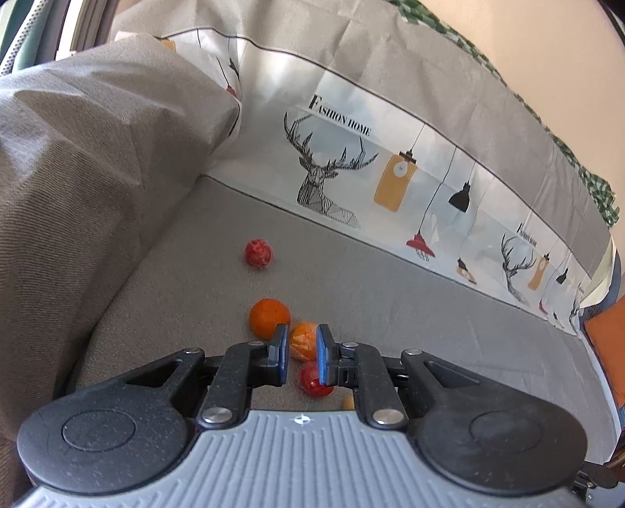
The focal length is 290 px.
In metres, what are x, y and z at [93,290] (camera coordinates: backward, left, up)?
(-0.150, 0.135, -0.018)

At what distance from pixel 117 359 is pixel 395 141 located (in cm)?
55.5

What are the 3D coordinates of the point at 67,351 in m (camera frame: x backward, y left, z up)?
(-0.128, 0.145, -0.055)

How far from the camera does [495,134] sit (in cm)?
51.6

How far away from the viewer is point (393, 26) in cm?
40.7

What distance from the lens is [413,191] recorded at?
1.846 feet

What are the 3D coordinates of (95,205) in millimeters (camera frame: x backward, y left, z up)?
(-134, 120, 32)

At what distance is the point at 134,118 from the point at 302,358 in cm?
23.8

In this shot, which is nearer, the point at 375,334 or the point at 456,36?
the point at 375,334

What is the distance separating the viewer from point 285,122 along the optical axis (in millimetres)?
480

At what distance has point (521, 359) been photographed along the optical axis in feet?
1.49

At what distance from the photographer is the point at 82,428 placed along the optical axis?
0.04 metres

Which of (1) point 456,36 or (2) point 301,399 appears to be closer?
(2) point 301,399

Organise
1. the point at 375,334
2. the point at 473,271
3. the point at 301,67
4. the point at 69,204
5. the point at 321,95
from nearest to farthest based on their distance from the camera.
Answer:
the point at 69,204, the point at 375,334, the point at 301,67, the point at 321,95, the point at 473,271

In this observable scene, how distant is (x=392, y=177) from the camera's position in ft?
1.80

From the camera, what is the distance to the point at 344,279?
1.294 ft

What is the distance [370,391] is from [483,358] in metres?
0.45

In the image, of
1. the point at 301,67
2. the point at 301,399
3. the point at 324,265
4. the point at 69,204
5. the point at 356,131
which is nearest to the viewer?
the point at 69,204

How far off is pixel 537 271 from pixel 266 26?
96.0 cm

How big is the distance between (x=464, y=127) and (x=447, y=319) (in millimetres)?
401

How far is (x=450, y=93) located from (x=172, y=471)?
66.3 cm

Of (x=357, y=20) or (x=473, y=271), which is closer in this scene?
(x=357, y=20)

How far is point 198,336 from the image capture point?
9.14 inches
